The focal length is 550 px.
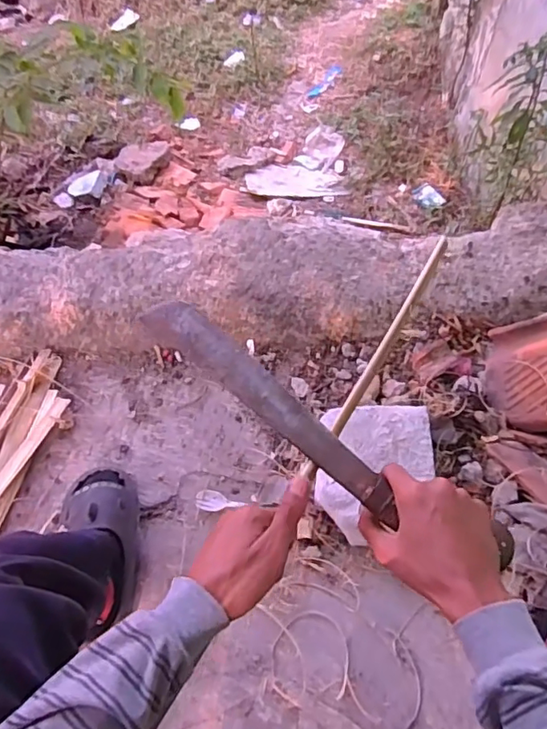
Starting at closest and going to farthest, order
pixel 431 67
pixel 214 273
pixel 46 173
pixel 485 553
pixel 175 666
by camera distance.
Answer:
1. pixel 175 666
2. pixel 485 553
3. pixel 214 273
4. pixel 46 173
5. pixel 431 67

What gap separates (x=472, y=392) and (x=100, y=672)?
837mm

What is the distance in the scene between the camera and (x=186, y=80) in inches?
96.28

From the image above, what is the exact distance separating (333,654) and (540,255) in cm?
85.7

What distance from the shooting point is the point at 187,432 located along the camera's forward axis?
42.30 inches

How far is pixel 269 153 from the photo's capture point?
2165 mm

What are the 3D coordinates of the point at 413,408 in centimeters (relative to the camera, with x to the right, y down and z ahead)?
(24.8, 7.9, 97.2)

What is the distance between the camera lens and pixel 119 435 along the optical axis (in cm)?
106.8

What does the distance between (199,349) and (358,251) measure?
0.755m

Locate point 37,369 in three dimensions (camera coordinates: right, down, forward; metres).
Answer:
(-0.474, 0.010, 1.099)

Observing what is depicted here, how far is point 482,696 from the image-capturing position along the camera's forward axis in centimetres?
39.0

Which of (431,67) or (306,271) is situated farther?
(431,67)

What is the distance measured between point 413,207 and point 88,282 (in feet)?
3.661

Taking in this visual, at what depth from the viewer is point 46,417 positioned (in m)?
1.034

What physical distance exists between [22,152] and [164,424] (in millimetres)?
1586

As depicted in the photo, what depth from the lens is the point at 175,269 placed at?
117.3 centimetres

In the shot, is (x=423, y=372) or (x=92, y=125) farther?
(x=92, y=125)

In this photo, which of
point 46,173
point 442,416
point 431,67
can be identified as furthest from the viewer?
point 431,67

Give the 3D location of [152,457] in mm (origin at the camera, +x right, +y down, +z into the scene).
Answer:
(-229, 177, 1039)

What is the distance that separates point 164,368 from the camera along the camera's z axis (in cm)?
113.7

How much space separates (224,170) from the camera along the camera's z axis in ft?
6.656

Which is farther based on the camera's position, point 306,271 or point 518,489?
point 306,271

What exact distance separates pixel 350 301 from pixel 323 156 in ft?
4.029
